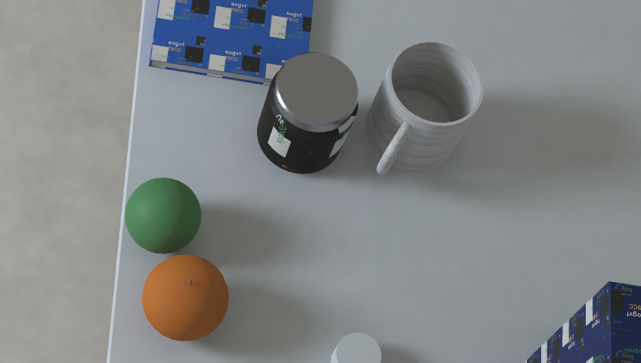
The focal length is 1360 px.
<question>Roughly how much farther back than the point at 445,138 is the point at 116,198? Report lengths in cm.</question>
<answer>79 cm more distance.</answer>
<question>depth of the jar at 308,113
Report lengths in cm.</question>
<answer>Around 119 cm.</answer>
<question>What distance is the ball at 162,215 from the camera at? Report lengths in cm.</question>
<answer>116 cm from the camera.</answer>
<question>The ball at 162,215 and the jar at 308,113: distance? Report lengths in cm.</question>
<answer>It comes to 15 cm.</answer>
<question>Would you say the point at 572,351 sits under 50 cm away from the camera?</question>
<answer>No.</answer>
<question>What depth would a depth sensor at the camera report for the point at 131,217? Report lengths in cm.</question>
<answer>117 cm or so.</answer>
